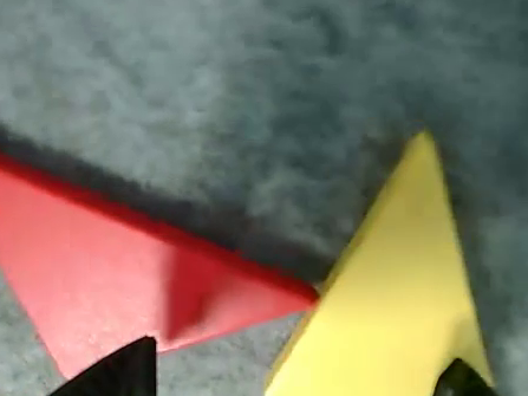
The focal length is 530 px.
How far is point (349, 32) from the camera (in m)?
0.107
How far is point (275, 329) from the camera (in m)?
0.135
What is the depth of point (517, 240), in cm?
11.6
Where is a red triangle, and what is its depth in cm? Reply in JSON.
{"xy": [103, 277], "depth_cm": 12.8}
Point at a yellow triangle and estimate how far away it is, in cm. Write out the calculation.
Pixel: (360, 365)
Endpoints: (339, 262), (483, 350)
Apparent size = sqrt((483 - 339)^2 + (350 - 262)^2) = 169 px
Physical size ≈ 3.7 cm
Distance from the camera = focal length * physical size / apparent size = 530 * 3.7 / 169 = 11.6 cm
